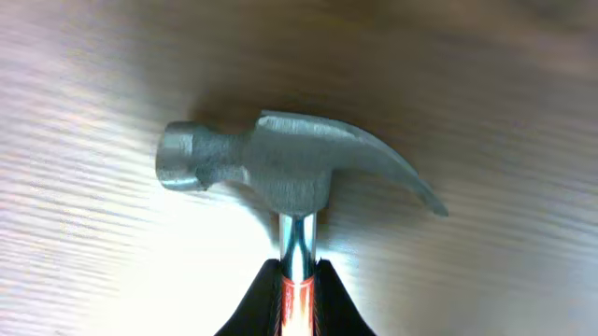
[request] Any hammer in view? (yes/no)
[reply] Yes.
